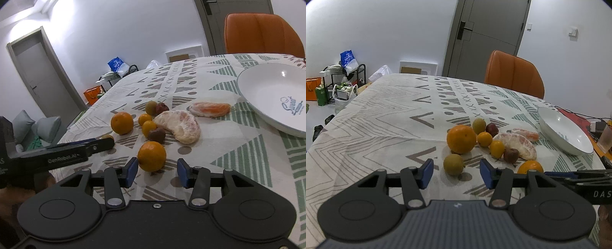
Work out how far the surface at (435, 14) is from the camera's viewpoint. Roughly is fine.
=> 47 inches
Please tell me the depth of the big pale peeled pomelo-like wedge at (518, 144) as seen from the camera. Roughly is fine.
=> 9 inches
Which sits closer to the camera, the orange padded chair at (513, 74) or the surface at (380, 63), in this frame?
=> The orange padded chair at (513, 74)
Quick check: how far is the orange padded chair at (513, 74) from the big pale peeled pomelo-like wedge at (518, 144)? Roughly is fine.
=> 28 inches
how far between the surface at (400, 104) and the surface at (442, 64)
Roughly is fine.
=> 58 inches
